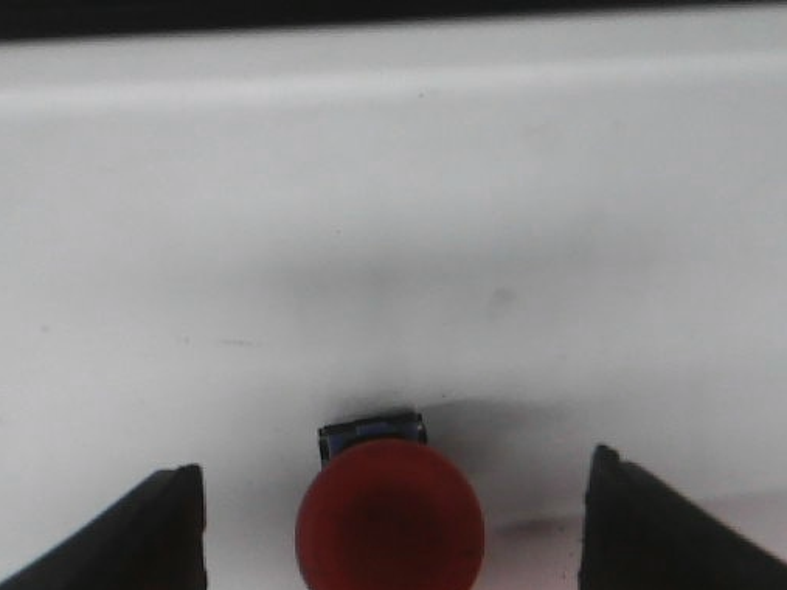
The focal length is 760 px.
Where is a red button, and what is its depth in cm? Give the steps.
Pixel: (390, 539)
Endpoints: (297, 537), (483, 537)
Size in the image = 483 - 297 = 186 px
True size ≈ 3.9 cm
Depth = focal length · true size / size in the image = 760 · 3.9 / 186 = 15.9 cm
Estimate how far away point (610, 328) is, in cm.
24.3
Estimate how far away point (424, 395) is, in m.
0.237
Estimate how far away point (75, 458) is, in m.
0.227
